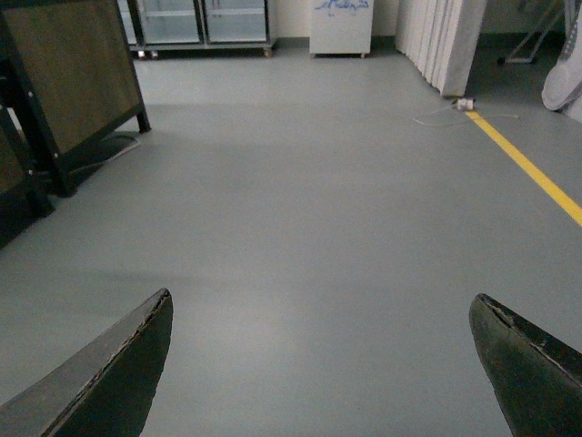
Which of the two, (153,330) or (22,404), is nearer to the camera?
(22,404)

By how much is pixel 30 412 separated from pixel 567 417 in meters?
0.096

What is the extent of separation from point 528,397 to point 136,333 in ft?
0.283

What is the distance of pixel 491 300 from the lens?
0.304 feet

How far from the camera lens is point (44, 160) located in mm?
1226

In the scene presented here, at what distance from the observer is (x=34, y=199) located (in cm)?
115.7

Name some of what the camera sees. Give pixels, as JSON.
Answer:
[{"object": "dark-framed cabinet", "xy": [74, 82]}, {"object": "bare grey floor", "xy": [318, 201]}]

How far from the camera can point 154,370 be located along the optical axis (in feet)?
0.285

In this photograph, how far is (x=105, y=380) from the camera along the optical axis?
0.225ft

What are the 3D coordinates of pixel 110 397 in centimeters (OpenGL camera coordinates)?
(-3.6, -3.4, -7.1)

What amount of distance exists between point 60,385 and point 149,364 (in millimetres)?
22

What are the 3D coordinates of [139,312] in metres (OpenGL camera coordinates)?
(-0.036, -0.021, -0.085)

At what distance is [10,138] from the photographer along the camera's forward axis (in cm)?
106.6

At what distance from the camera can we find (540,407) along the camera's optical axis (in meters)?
0.075

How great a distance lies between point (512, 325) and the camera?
83 mm

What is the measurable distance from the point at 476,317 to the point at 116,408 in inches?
3.52

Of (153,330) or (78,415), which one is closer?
(78,415)
